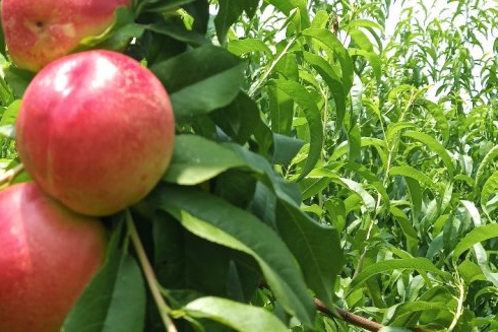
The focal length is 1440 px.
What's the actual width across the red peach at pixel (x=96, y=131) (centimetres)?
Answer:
6.8 cm
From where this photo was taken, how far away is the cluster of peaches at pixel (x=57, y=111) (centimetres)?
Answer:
60.5 cm
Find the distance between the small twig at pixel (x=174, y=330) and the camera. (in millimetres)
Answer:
577 mm
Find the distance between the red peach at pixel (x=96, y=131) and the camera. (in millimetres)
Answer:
592 mm
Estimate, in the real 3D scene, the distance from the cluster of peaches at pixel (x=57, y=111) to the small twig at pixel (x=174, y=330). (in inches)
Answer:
4.1 in
